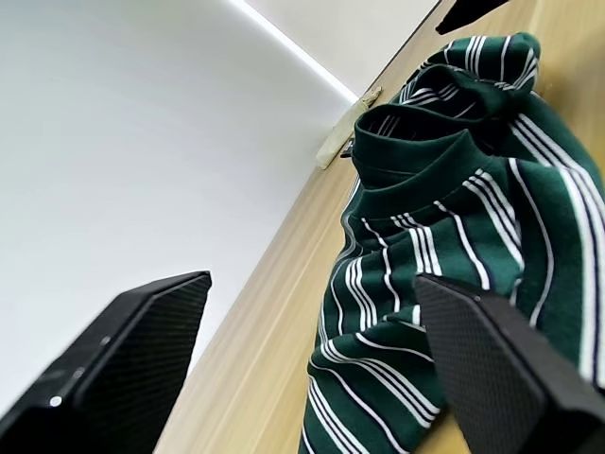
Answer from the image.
* **the point at (x=189, y=214) vs the point at (x=452, y=155) nearer:** The point at (x=452, y=155)
* **the point at (x=344, y=52) to the point at (x=90, y=252) straight line:** 0.86 m
* **the point at (x=90, y=252) camera depth:** 0.55 m
* **the point at (x=446, y=190) depth:** 0.16 m
* **point-to-point distance the point at (x=189, y=214)–the point at (x=289, y=296):** 0.37 m
* **Euclidean the point at (x=452, y=155)–the point at (x=446, y=190):** 0.02 m
* **the point at (x=289, y=296) depth estimate:** 0.43 m
* **the point at (x=344, y=52) depth:** 0.87 m
